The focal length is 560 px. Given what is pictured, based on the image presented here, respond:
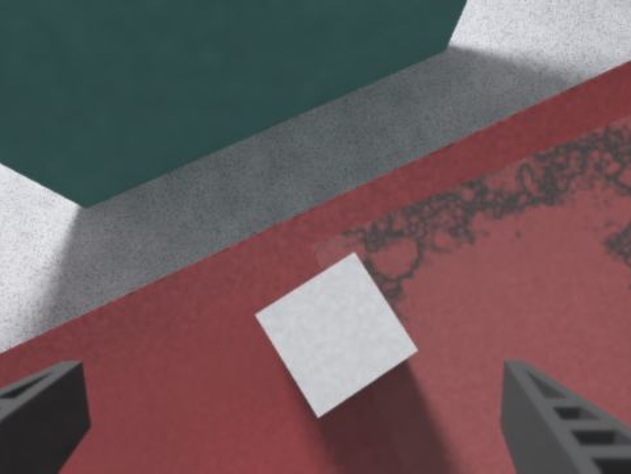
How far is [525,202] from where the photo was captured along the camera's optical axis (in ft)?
0.925

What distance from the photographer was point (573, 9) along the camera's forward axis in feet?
3.605

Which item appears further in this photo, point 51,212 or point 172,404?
point 51,212

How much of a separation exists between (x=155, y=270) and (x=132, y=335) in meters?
0.770

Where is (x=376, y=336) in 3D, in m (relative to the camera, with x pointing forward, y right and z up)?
(0.225, 0.025, -0.040)

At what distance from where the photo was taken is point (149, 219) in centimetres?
103.4

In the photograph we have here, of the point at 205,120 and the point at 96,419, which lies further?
the point at 205,120

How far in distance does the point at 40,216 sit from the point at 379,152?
2.051 feet

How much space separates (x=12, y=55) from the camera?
587 mm

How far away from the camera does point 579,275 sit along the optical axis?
0.275 metres

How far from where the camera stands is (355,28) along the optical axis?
2.761ft

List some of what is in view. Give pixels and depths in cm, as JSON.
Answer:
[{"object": "cube", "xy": [335, 333], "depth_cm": 22.5}]

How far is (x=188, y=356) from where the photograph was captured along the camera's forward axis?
10.68 inches

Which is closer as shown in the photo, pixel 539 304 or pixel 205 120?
pixel 539 304

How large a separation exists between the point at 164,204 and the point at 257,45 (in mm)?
390

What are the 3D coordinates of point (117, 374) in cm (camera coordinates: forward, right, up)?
(27.0, -9.3, -6.5)

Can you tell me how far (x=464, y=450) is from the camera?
0.859 ft

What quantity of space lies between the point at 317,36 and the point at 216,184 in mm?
354
